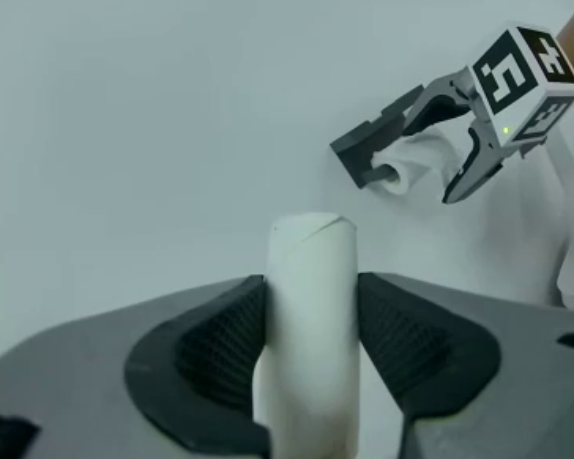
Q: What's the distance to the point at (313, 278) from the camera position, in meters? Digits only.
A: 0.104
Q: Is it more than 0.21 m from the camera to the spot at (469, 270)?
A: yes
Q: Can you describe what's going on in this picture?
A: A gripper with black textured pads holds a white cylinder over a pale surface, while another gripper carrying a cube of black-and-white markers works at white material on a dark grey holder.
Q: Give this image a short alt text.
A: Two grippers handling white rolled items
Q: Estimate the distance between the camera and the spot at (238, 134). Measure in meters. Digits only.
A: 0.369
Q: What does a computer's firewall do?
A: Filters network traffic
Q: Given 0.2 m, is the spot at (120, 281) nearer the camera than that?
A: no
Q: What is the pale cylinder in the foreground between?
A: Two black textured gripper pads
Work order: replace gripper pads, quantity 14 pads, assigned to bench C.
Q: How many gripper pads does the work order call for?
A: The work order calls for 14 pads.
